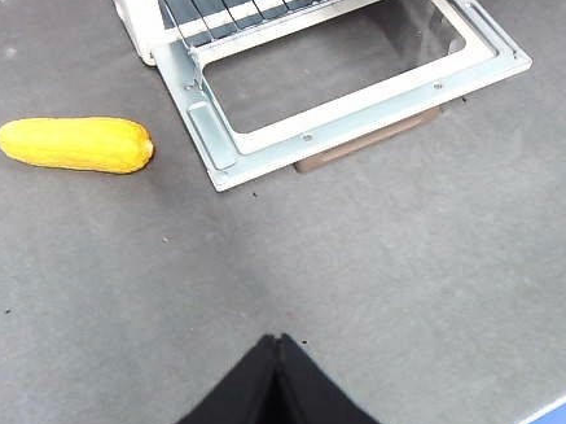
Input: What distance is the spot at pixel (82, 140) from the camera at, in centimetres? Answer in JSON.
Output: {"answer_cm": 49.1}
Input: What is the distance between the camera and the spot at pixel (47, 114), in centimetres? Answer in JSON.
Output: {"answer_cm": 55.3}
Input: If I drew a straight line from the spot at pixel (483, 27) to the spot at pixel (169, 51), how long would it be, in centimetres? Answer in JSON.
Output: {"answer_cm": 28.0}
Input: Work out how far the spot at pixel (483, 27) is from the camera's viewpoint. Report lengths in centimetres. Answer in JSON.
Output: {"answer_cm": 53.2}
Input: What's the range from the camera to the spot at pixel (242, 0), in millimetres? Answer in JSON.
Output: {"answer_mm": 566}
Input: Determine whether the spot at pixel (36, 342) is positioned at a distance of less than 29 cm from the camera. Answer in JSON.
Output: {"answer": false}
